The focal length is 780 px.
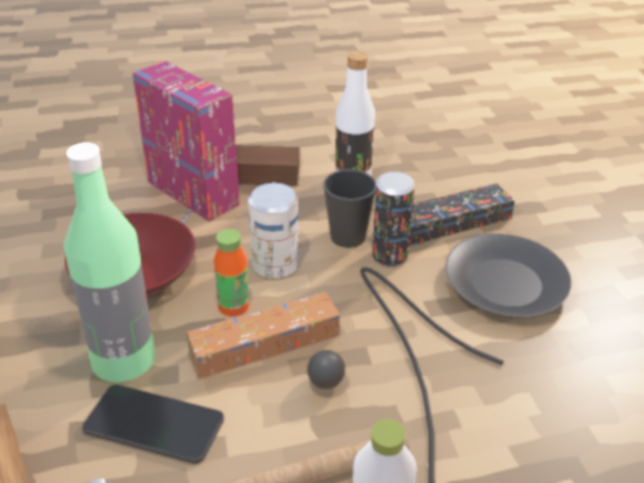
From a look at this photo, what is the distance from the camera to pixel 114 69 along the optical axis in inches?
62.79

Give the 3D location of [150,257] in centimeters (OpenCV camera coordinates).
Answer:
(-24.4, 2.2, 112.8)

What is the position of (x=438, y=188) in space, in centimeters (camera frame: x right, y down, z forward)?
(19.2, -8.7, 127.5)

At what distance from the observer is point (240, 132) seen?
4.616 feet

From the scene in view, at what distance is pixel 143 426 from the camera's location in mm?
895

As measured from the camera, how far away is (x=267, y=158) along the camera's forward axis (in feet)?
4.153

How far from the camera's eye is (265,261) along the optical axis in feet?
3.534

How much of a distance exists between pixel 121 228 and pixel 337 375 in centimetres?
29.7

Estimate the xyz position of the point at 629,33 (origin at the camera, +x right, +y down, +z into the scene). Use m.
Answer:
(0.722, -0.488, 1.779)

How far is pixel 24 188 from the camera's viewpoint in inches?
49.75

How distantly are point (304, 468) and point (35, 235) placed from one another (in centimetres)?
58.2

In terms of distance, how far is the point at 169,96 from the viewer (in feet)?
3.655

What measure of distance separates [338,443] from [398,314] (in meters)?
0.220

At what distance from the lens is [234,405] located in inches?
36.54

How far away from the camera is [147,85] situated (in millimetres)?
1142
